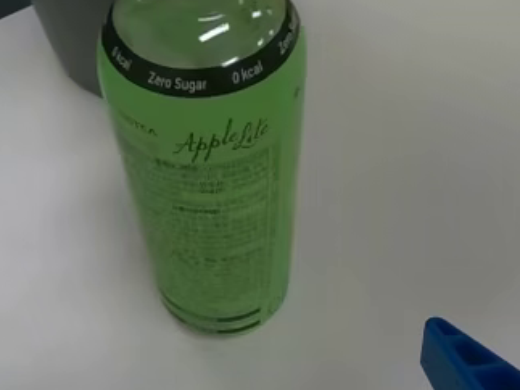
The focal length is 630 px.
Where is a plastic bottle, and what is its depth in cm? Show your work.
Position in the image: (203, 123)
Edges: (102, 91), (303, 91)
Apparent size = 303 - 102 = 201 px
True size ≈ 5.8 cm
Distance = focal length · true size / apparent size = 630 · 5.8 / 201 = 18.2 cm
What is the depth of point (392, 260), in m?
0.306
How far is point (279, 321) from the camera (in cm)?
29.1
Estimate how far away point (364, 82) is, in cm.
38.0
